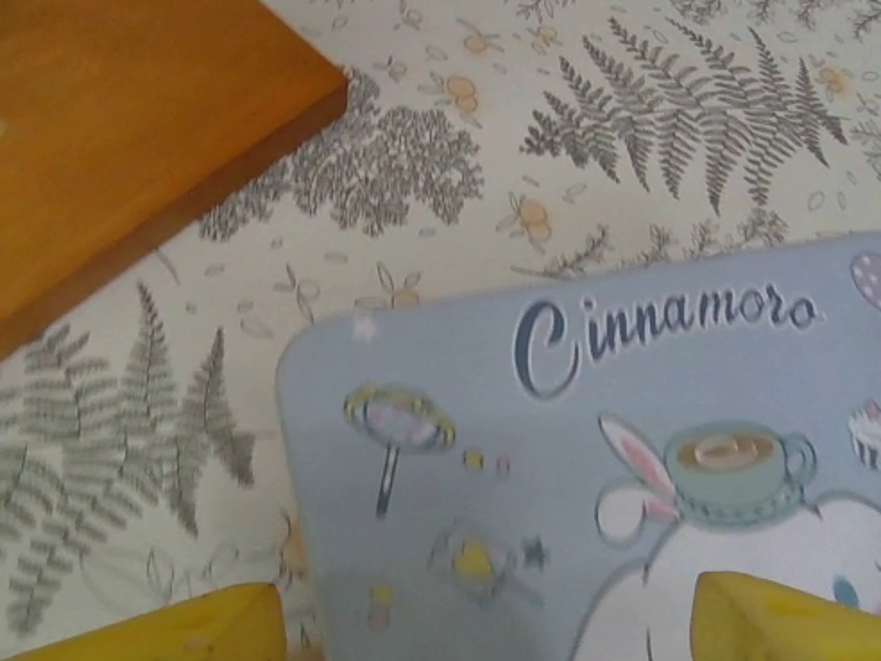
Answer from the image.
### How far left/right must the TCP travel to sit in line with the wooden board at (74, 104) in centimetres?
12.5 cm left

### What's the image-vertical offset of the wooden board at (74, 104) from the gripper's line in the wrist camera in centimetres?
4.9 cm up

### need to line the fingers up with the pale blue tin at (615, 464), which way, left or right?
right

